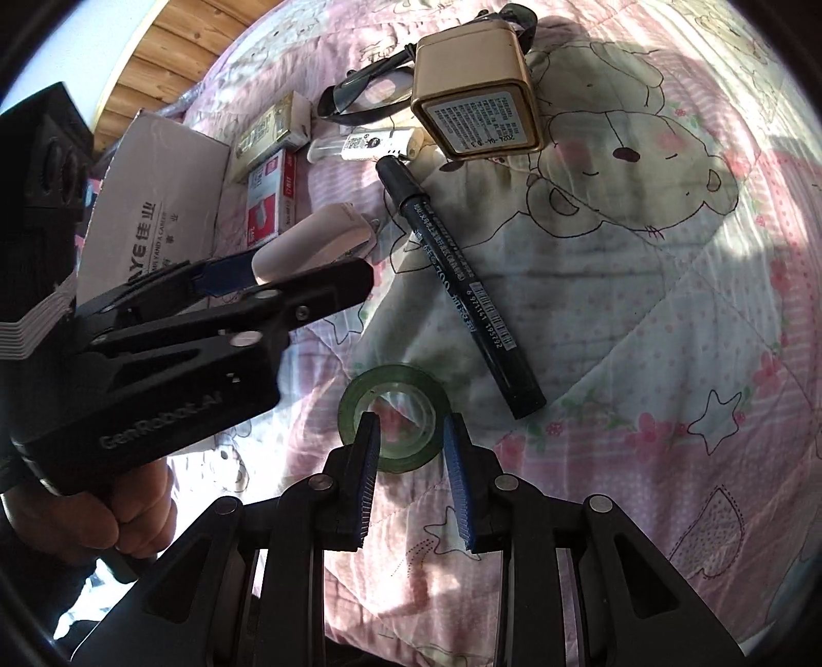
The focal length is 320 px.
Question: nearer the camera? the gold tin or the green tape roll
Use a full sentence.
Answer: Of the gold tin and the green tape roll, nearest the camera position is the gold tin.

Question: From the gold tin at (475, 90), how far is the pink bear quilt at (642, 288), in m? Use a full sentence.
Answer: The pink bear quilt lies at a distance from the gold tin of about 0.096 m.

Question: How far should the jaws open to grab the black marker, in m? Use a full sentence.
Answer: The physical width of the black marker comes out to 0.013 m.

